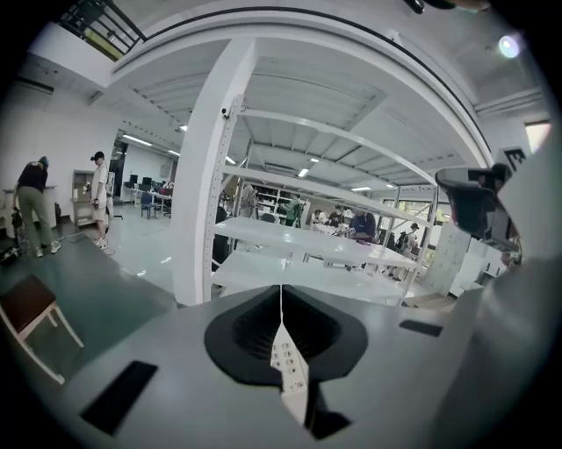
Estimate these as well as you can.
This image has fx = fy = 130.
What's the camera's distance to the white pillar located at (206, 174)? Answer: 0.74 m
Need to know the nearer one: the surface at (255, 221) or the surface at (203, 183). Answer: the surface at (203, 183)
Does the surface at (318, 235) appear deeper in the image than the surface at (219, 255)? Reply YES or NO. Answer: NO
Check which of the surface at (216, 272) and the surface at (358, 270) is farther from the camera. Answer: the surface at (358, 270)
